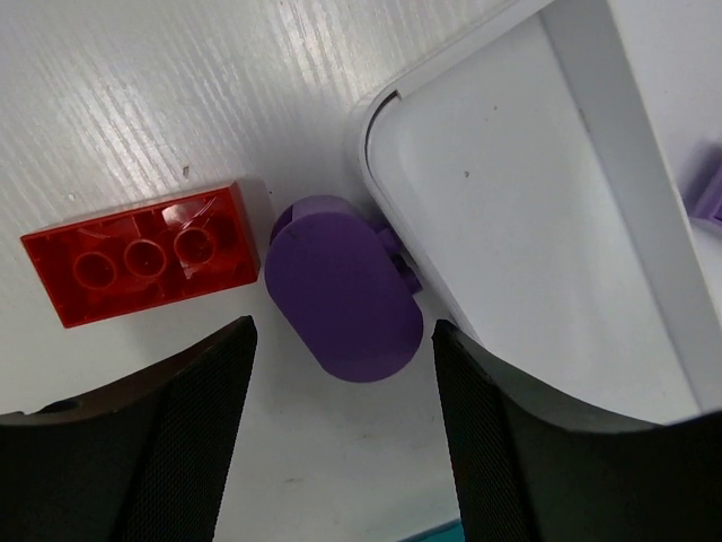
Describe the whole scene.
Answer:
A red toy brick and a purple piece with a rounded outline lie on a pale surface, next to a white tray. Two dark gripper fingers reach in from the bottom of the view. Small bits of purple and teal show at the edges.
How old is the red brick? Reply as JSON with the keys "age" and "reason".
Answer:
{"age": null, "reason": "The photo can't show how old the brick is."}
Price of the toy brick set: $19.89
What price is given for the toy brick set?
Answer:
$19.89
I'd like to know which is nearer the camera: point <174, 163> or point <535, 338>. Answer in a sentence.
Answer:
The nearer to the camera, of point <174, 163> and point <535, 338>, is point <174, 163>.
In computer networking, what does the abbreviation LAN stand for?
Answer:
Local area network
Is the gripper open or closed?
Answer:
The gripper is open.
